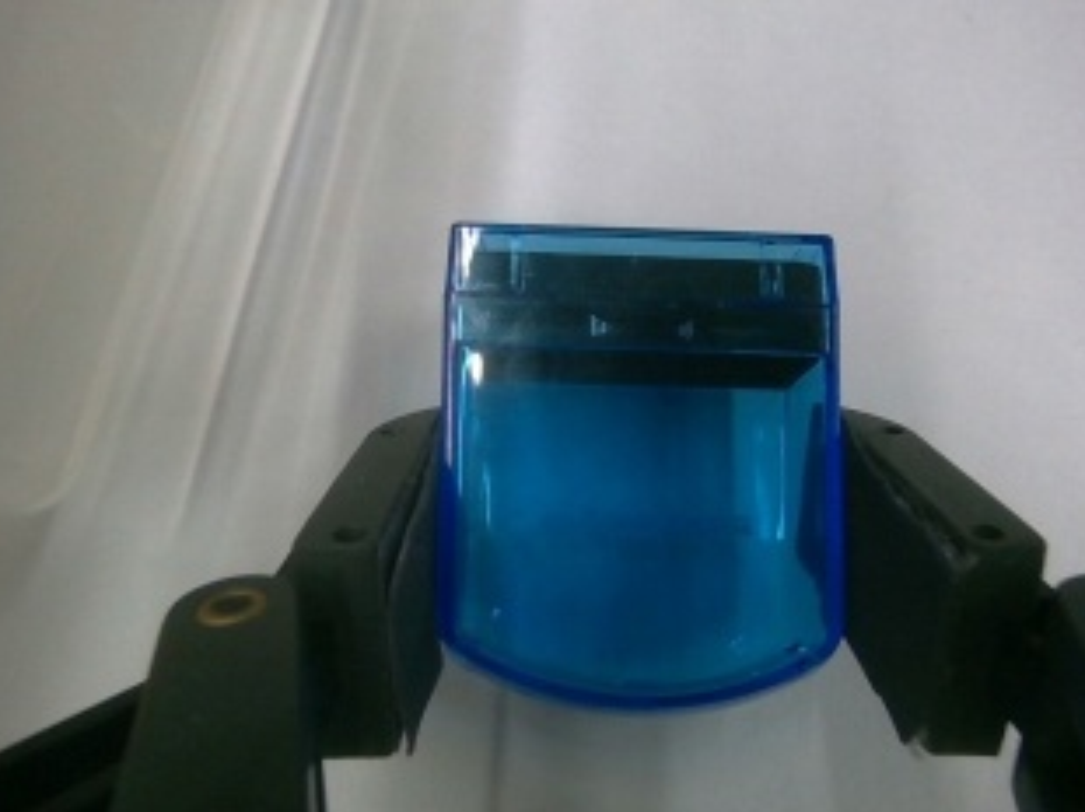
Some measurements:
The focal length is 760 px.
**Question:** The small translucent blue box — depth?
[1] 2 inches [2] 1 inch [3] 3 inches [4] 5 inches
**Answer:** 3

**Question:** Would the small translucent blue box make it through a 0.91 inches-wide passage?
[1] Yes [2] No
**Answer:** 2

